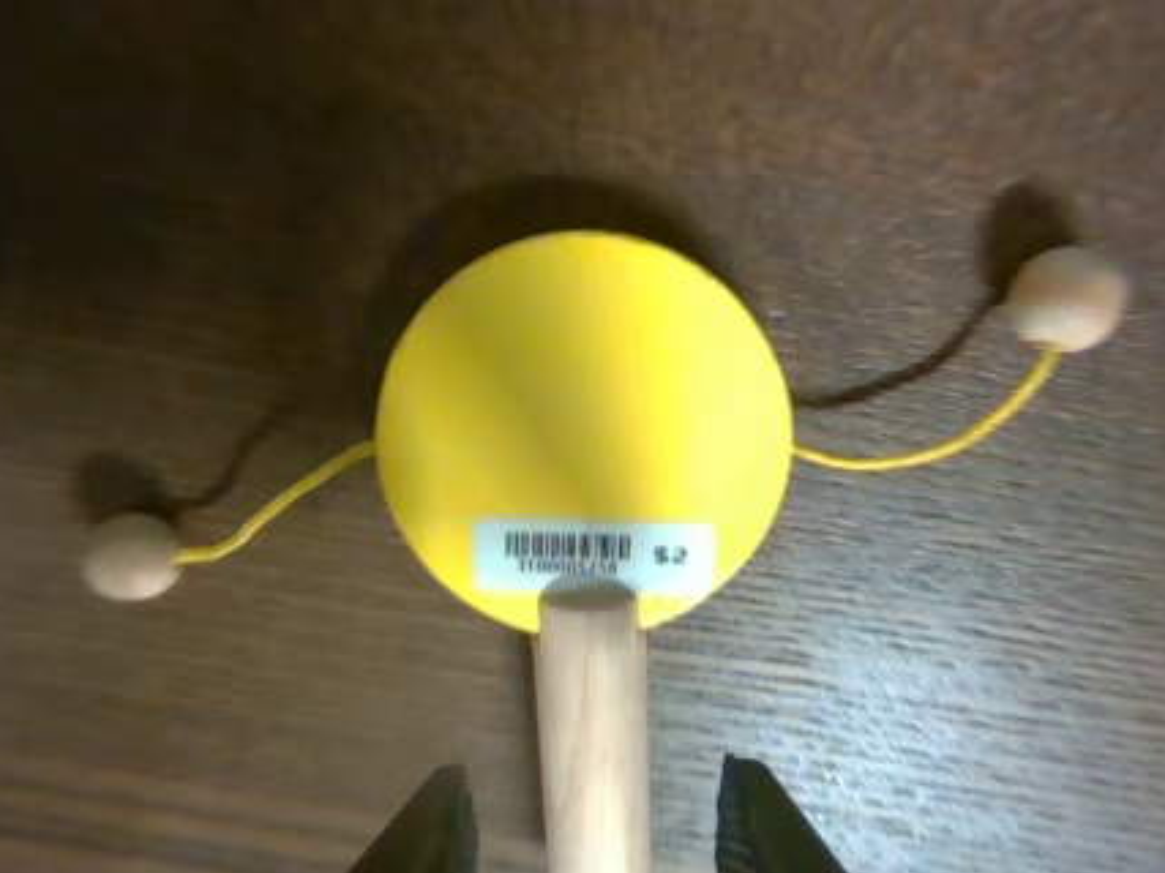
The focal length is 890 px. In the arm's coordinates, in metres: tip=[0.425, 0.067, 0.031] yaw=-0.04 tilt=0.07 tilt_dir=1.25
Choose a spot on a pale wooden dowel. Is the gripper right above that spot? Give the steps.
Pale wooden dowel: at (590, 653)
Spot straight below the gripper: (569, 699)
Error right in the picture ~ 0.003 m
Error up in the picture ~ 0.007 m
Picture right, in the arm's axes = (cos(yaw), sin(yaw)) = (cos(-0.04), sin(-0.04)) = (0.999, -0.040)
Picture up, in the arm's axes = (-sin(yaw), cos(yaw)) = (0.040, 0.999)
Move = error right * picture right + error up * picture up = 0.003 * (0.999, -0.040) + 0.007 * (0.040, 0.999) = (0.003, 0.007) m
Goal = tip + move = (0.425, 0.067) + (0.003, 0.007) = (0.428, 0.074) m
Length of the move = sqrt(0.003**2 + 0.007**2) = 0.008 m
Lined up (within 0.02 m)? 0.008 < 0.02, so yes
